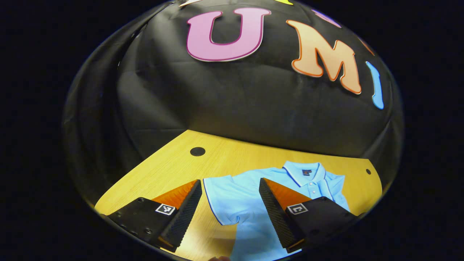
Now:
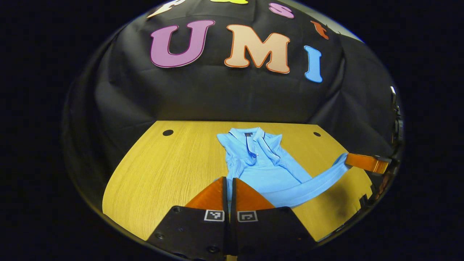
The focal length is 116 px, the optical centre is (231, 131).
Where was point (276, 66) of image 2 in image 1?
[349, 82]
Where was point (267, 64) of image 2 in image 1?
[341, 78]
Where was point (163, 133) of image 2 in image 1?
[192, 149]
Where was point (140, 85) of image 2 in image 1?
[170, 80]
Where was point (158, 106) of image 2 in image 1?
[191, 112]
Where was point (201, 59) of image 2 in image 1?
[257, 55]
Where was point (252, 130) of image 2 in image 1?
[311, 166]
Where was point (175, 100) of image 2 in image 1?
[215, 108]
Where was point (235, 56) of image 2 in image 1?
[304, 58]
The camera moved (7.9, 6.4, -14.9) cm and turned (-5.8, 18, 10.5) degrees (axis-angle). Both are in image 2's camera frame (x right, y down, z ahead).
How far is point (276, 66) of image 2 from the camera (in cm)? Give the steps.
In image 1: (349, 82)
Lens distortion: too large to triangulate
Estimated depth ≈ 43.7 cm
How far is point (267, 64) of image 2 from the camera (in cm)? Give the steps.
In image 1: (341, 78)
Lens distortion: too large to triangulate
Estimated depth ≈ 43.1 cm
